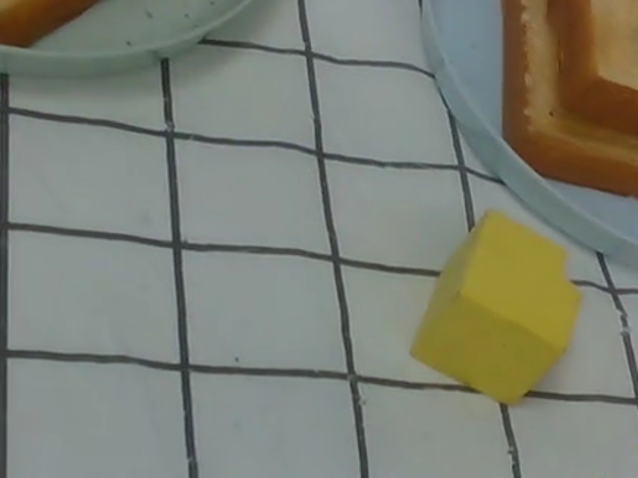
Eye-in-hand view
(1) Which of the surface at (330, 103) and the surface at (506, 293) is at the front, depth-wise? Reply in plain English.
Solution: I'd say the surface at (506, 293).
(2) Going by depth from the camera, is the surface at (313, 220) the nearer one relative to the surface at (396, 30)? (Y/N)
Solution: Y.
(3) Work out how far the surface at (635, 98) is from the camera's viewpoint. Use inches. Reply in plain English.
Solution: Estimated at 16.1 inches.
